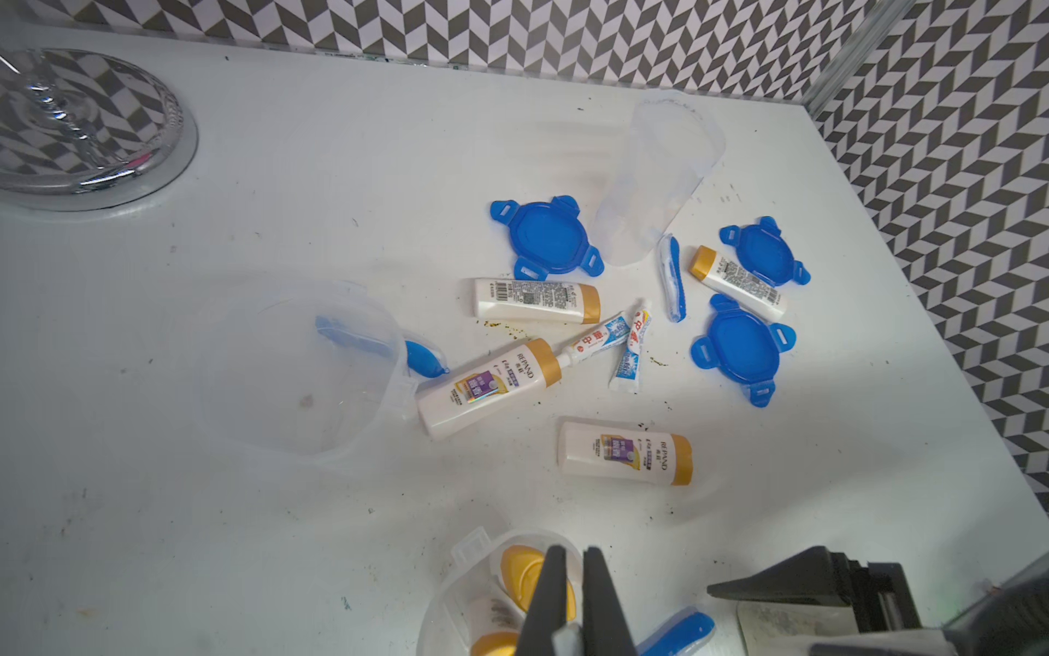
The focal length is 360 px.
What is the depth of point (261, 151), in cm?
35.6
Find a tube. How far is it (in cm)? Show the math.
Pixel: (715, 269)
Edges: (694, 258), (784, 312)
Size in pixels = √((784 − 694)² + (312 − 258)²) = 105 px
Real size ≈ 12.0 cm
Depth = focal length × real size / size in pixels = 360 × 12.0 / 105 = 41.1 cm
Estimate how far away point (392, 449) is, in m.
0.288
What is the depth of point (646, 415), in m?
0.360
